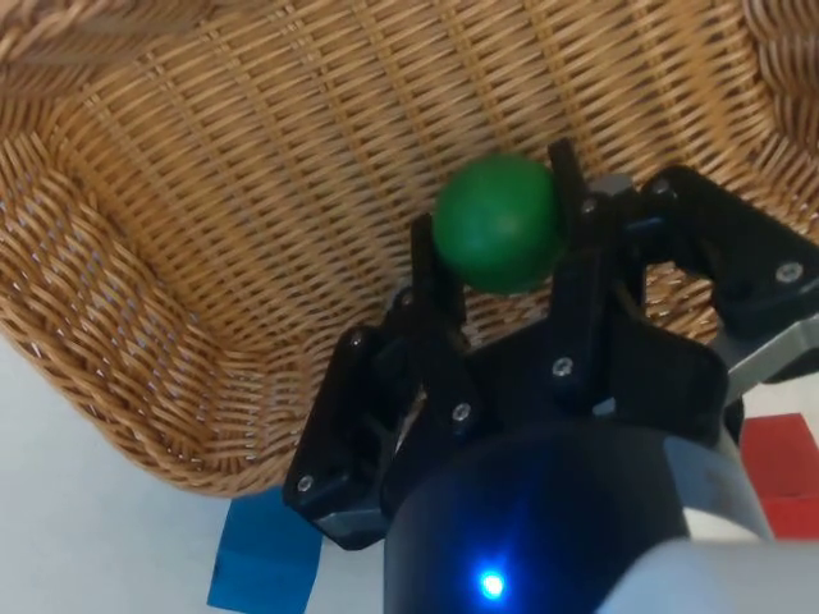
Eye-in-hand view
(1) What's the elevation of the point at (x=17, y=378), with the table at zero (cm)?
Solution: approx. 0.0 centimetres
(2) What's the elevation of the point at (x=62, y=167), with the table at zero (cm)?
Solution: approx. 1.6 centimetres
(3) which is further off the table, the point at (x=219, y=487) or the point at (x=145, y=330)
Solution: the point at (x=219, y=487)
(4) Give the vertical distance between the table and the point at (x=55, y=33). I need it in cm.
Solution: approx. 5.7 centimetres
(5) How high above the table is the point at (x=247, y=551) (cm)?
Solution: approx. 4.8 centimetres
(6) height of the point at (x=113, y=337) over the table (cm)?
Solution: approx. 4.6 centimetres
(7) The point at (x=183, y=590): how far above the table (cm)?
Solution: approx. 0.0 centimetres
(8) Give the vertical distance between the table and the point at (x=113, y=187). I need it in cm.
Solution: approx. 1.5 centimetres
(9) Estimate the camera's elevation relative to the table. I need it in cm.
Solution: approx. 28.0 centimetres
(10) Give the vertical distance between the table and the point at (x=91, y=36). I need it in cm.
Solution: approx. 4.2 centimetres
